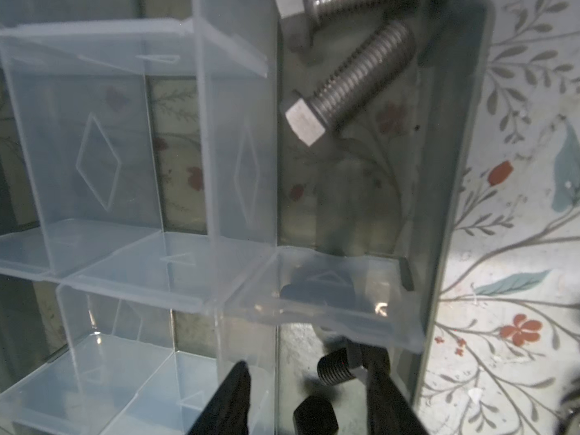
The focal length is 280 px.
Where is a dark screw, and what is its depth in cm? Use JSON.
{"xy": [315, 422], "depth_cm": 14.3}
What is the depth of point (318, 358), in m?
0.15
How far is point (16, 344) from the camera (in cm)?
14.4
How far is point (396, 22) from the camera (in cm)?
9.2
